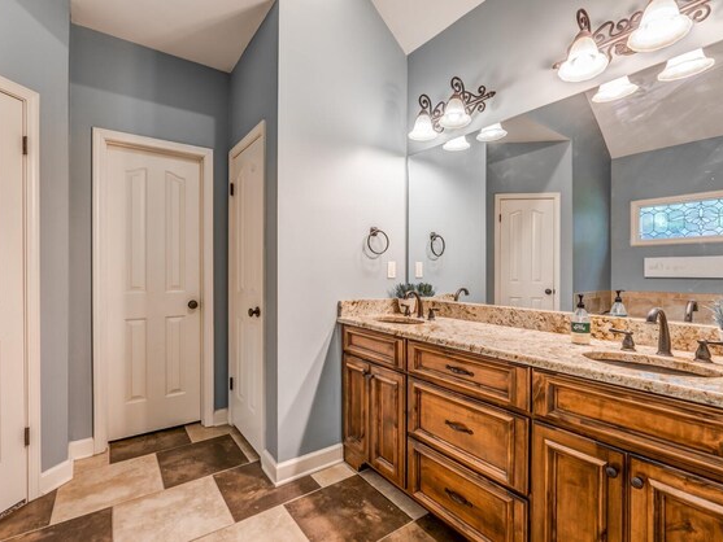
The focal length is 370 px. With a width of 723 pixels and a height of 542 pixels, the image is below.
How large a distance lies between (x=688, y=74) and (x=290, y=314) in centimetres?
208

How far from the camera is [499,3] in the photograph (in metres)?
2.11

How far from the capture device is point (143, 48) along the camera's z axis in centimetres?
259

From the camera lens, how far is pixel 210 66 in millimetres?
2846

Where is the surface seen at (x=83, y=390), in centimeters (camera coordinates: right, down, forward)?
(-180, 78, 241)

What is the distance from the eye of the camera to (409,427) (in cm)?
182

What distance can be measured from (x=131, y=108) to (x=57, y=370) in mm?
1742

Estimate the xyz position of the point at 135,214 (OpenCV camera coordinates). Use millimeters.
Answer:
(-1593, -398, 2618)

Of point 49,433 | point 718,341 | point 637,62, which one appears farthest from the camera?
point 49,433

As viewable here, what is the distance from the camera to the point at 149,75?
8.59ft

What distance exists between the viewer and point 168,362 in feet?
9.05

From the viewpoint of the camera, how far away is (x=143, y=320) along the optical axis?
2.67 metres

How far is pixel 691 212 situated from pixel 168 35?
309cm

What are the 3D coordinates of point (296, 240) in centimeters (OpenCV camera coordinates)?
(-37, -18, 214)

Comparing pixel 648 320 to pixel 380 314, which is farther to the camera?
pixel 380 314

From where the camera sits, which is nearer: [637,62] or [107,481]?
[637,62]

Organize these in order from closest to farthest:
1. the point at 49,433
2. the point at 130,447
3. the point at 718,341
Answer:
the point at 718,341
the point at 49,433
the point at 130,447

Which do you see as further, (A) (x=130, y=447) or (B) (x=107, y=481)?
(A) (x=130, y=447)

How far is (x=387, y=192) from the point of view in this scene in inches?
100

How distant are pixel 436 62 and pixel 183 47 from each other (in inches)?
69.5

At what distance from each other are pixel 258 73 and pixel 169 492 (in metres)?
2.51

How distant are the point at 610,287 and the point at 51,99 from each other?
2982 millimetres

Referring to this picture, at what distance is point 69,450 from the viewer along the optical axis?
2267 millimetres
